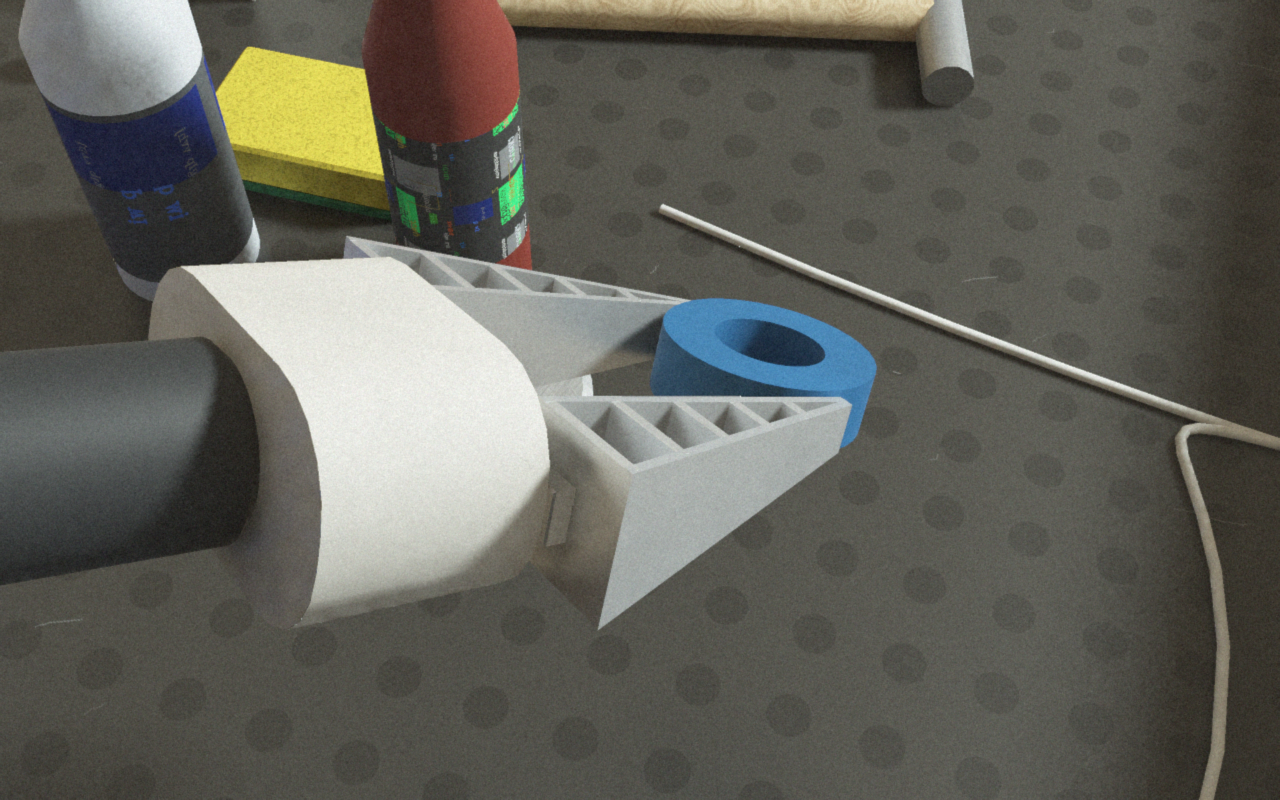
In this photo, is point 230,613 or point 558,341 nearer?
point 558,341

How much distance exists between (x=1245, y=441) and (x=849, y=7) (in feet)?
1.00

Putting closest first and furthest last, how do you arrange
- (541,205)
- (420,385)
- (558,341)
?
1. (420,385)
2. (558,341)
3. (541,205)

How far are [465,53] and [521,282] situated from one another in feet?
0.52

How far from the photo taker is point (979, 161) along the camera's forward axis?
69.3cm

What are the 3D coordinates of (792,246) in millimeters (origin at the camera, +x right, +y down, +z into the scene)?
(74, -74, 656)

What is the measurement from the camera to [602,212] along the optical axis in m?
0.67

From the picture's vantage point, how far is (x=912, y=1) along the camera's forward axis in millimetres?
729

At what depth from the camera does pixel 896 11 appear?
727 mm

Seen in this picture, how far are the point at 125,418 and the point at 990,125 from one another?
0.55m

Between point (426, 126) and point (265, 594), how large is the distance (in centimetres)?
28.2

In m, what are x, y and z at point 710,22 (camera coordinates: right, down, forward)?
(0.038, -0.204, 0.732)

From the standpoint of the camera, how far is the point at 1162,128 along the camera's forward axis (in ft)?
2.33

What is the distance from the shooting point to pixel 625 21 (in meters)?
0.73

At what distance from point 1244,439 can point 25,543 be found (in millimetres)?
507

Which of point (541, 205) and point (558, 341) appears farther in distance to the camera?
point (541, 205)

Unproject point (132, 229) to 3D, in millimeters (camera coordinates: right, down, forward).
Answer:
(-220, -74, 588)

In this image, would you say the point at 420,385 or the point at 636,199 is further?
the point at 636,199

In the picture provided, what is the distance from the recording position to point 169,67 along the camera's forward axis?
0.53m

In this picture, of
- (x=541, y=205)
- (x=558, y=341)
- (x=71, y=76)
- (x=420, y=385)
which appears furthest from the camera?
(x=541, y=205)

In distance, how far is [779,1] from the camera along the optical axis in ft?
2.39

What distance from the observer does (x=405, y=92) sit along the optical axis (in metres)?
0.51

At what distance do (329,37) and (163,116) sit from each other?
8.44 inches
